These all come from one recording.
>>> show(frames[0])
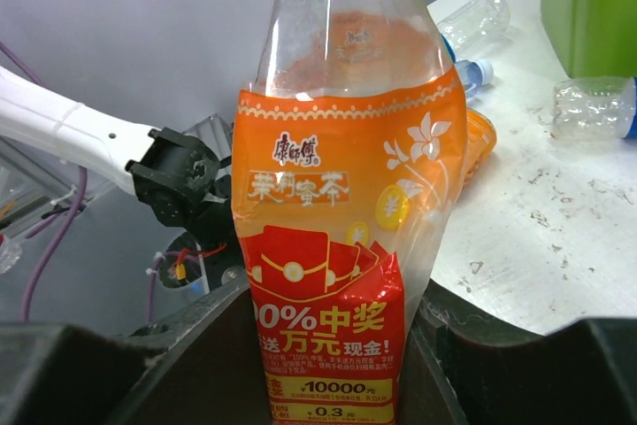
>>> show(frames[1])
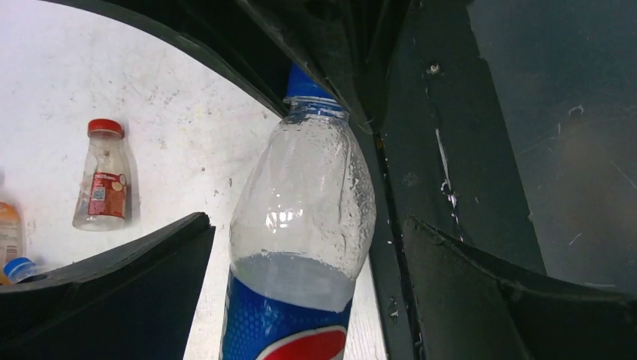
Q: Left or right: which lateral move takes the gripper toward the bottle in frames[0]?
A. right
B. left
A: A
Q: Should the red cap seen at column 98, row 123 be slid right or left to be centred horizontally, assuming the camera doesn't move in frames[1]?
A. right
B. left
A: A
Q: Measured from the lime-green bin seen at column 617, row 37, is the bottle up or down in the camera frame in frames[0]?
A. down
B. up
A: A
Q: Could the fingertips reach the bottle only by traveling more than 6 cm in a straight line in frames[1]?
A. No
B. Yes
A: A
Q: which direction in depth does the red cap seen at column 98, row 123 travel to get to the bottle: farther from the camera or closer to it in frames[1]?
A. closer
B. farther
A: A
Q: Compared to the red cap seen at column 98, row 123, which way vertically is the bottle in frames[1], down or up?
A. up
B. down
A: B
